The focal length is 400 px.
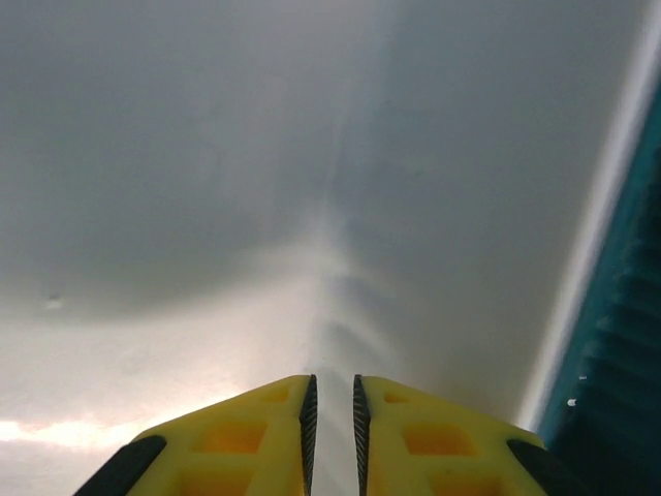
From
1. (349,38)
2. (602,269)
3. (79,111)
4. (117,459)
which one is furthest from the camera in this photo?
(602,269)

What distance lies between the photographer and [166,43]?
8.3cm

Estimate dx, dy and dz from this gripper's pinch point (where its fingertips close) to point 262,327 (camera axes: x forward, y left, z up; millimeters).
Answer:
(20, 20, 12)

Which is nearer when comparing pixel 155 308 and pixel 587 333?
pixel 155 308

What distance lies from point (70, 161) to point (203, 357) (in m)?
0.057

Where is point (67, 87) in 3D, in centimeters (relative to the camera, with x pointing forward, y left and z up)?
(7.7, 5.1, 3.1)

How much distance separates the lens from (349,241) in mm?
116

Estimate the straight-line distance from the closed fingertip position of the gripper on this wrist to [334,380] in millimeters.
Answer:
35

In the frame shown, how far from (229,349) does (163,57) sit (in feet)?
0.241

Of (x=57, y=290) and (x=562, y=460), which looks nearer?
(x=57, y=290)

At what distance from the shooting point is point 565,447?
0.213 m

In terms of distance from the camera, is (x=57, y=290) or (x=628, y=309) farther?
(x=628, y=309)

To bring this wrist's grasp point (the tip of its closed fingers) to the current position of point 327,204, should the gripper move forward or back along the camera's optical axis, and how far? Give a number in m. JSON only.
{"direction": "forward", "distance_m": 0.018}

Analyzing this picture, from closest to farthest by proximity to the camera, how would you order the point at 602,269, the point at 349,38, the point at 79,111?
the point at 79,111
the point at 349,38
the point at 602,269

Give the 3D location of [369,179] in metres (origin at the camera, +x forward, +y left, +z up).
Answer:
(0.114, -0.011, 0.019)

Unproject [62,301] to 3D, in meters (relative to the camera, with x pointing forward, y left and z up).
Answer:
(0.088, 0.059, -0.012)

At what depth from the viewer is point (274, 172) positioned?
102 mm

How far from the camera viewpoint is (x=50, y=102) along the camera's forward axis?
0.077 metres

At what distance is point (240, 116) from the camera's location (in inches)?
3.70

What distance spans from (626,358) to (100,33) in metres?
0.247

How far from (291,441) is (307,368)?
0.210ft

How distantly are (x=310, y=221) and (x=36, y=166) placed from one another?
0.062 m

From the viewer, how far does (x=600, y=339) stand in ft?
0.676

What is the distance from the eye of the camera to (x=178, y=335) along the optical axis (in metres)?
0.103

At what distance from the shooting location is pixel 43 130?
78 millimetres

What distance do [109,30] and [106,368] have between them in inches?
2.96

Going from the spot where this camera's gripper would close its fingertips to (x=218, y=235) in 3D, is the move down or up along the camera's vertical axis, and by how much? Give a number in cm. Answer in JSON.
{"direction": "up", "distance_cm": 3.7}
